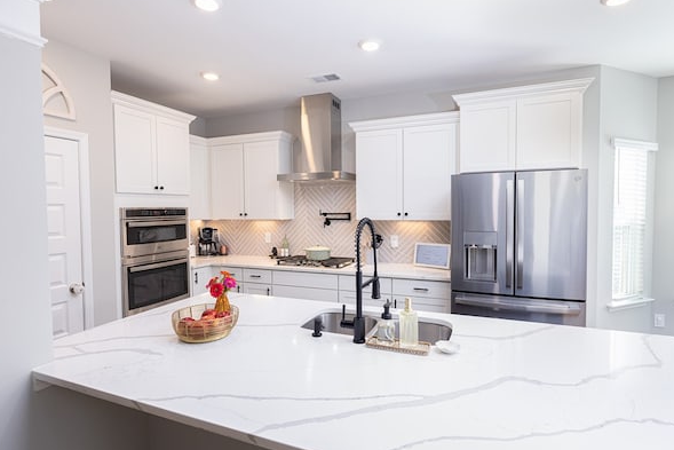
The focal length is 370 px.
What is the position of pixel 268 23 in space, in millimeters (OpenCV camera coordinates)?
(-439, -1287, 2343)

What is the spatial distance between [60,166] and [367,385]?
2.56 m

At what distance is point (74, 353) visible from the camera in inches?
55.5

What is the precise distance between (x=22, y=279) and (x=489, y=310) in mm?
2859

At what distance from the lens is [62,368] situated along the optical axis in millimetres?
1283

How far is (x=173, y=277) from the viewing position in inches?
132

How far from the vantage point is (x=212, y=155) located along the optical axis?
4.31 meters

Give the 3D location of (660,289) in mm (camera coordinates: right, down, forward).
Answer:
(3025, 598, 3497)

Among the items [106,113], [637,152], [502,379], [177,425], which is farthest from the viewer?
[637,152]

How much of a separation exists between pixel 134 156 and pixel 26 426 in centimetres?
228

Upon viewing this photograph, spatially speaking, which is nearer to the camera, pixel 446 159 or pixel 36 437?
pixel 36 437

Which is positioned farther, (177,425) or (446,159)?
(446,159)

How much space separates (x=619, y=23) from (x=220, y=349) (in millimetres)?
3073

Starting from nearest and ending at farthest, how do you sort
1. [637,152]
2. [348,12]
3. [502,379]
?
[502,379] < [348,12] < [637,152]

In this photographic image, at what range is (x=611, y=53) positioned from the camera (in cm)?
289

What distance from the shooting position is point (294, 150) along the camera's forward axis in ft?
14.1

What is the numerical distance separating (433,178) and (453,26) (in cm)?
133

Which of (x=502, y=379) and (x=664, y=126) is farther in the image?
(x=664, y=126)

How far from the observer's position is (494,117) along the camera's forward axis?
10.3ft

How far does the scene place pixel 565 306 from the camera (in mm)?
2757

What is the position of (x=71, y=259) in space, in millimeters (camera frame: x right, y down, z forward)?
(-1871, 241, 2575)

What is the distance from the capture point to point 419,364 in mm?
1293

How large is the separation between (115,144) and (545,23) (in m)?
3.22
